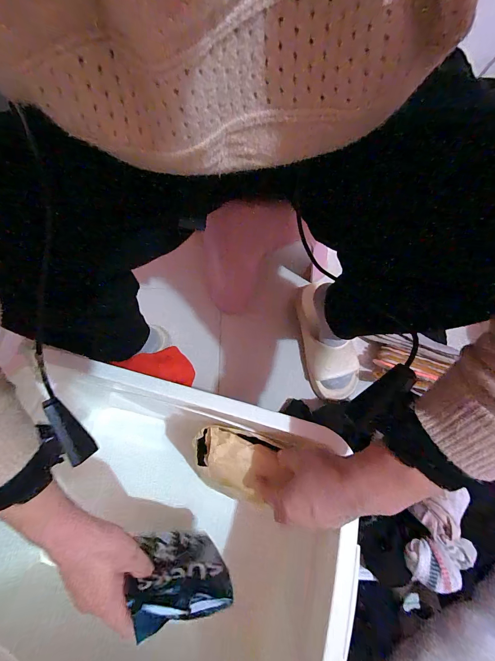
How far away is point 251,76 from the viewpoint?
0.184 m

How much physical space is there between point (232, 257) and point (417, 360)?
0.400m

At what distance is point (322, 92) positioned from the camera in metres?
0.187

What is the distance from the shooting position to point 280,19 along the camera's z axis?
0.161 meters

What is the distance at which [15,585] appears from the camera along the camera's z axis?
0.438 meters

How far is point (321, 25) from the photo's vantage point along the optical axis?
0.160 m

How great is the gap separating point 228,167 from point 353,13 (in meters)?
0.118

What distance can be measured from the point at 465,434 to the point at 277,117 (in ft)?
0.784

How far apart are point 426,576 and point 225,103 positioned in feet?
1.807

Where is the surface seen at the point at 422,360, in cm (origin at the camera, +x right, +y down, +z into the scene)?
(32.5, 5.6, 58.3)

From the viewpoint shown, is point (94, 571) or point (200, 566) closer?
point (94, 571)

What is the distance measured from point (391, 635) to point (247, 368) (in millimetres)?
468

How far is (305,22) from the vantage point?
160 millimetres

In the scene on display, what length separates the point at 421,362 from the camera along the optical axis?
0.584m

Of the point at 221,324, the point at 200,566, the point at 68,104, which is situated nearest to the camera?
the point at 68,104

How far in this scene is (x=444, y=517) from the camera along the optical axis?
0.412 meters

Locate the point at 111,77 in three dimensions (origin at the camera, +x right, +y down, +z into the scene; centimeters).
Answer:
(-7.3, -13.5, 16.8)

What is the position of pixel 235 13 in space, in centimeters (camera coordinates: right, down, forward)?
(-0.6, -14.9, 14.8)

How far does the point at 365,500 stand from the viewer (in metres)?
0.257

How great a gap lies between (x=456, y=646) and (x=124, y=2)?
2.158ft

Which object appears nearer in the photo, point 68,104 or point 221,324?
point 68,104

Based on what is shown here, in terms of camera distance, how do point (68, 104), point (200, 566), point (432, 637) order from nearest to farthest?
point (68, 104)
point (200, 566)
point (432, 637)

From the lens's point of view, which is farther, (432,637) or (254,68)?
(432,637)
